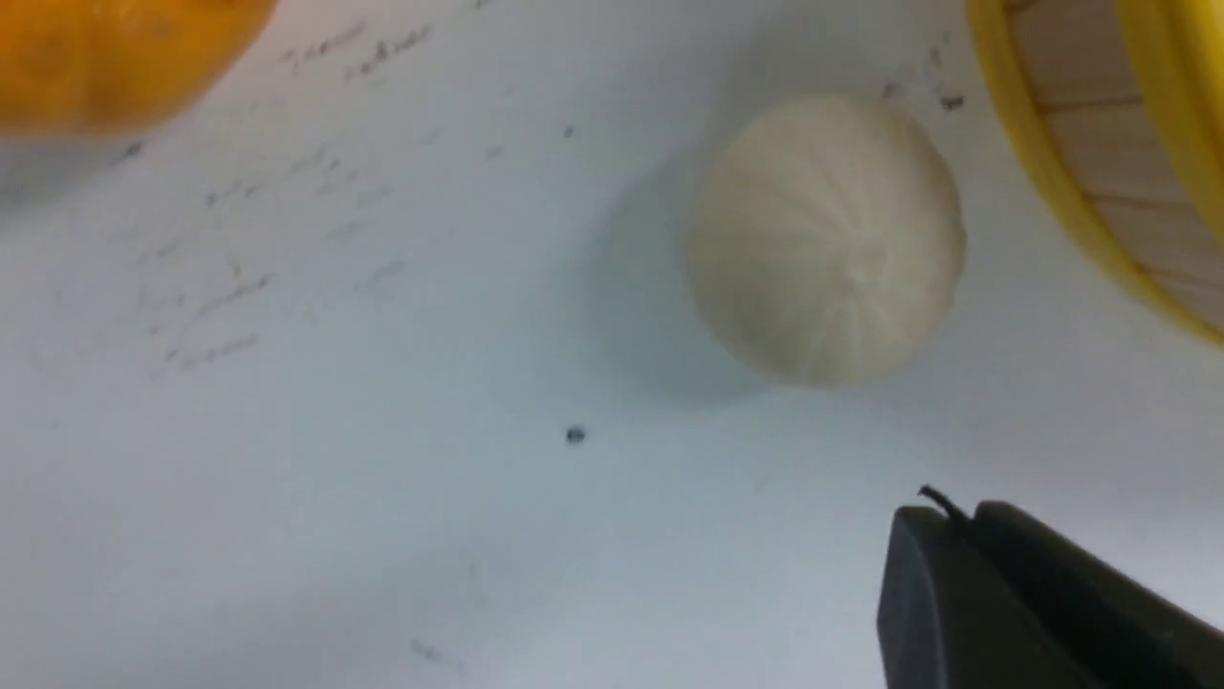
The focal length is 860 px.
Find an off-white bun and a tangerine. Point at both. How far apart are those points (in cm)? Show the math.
Off-white bun: at (826, 240), depth ≈ 14.7 cm
Tangerine: at (106, 56), depth ≈ 12.7 cm
Gap across the image ≈ 11.3 cm
Depth gap = 14.7 − 12.7 = 2.0 cm
Distance = √(gap across the image² + depth gap²) = √(11.3² + 2.0²) = 11.5 cm
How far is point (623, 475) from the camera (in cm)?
19.5
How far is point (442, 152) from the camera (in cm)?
18.0
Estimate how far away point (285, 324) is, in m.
0.188
